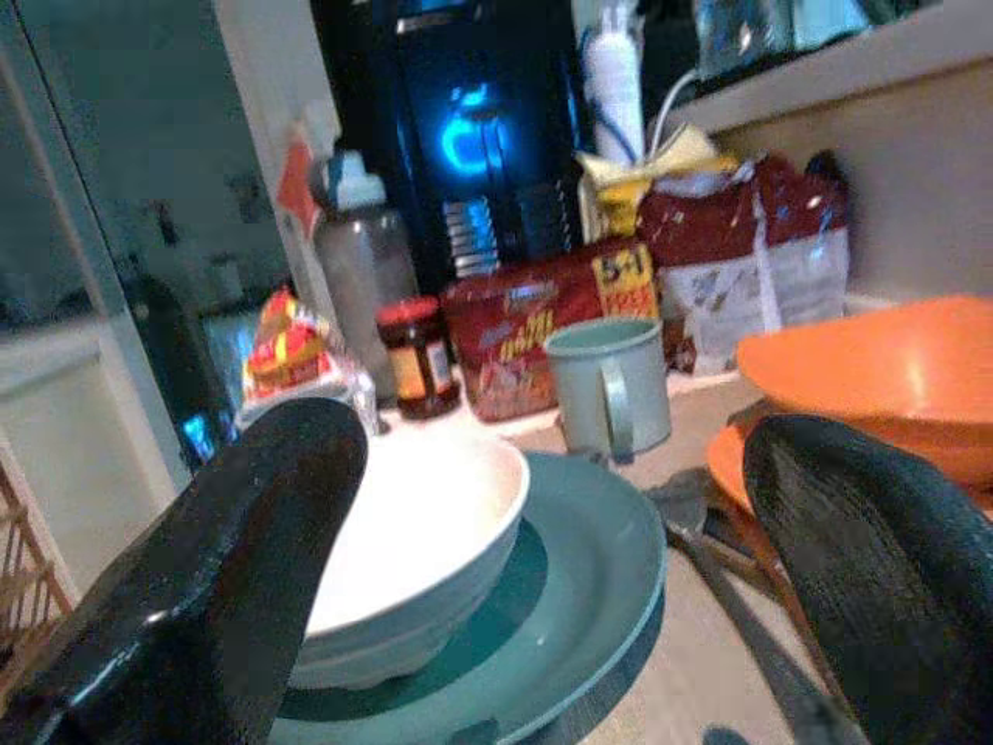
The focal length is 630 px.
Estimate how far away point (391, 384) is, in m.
0.630
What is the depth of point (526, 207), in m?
0.709
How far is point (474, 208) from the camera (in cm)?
69.7
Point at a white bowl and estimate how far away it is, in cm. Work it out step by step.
Location: (404, 544)
Edges: (375, 685), (460, 436)
Size in the image = sqrt((460 - 375)^2 + (685 - 436)^2) = 263 px
Real size: about 12.5 cm
Depth = focal length * real size / size in the image = 630 * 12.5 / 263 = 29.9 cm
